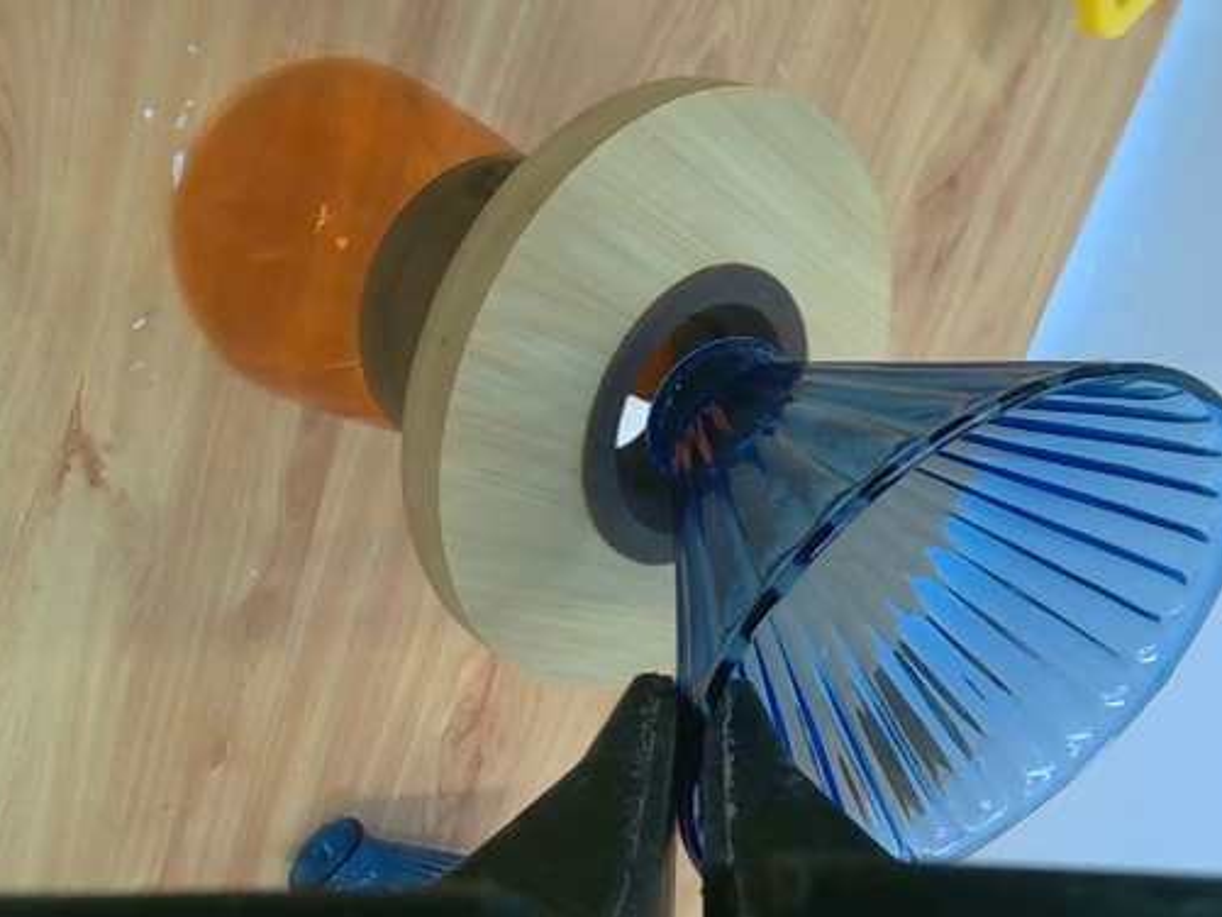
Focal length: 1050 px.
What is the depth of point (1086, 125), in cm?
54.9
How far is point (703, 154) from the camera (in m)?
0.17
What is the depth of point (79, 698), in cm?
28.8
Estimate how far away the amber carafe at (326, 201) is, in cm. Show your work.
Actual span: about 9.0 cm
Edges: (245, 377), (391, 65)
Apparent span = sqrt((391 - 245)^2 + (377 - 65)^2) = 344 px
Distance from the camera = focal length * actual span / apparent span = 1050 * 9.0 / 344 = 27.5 cm
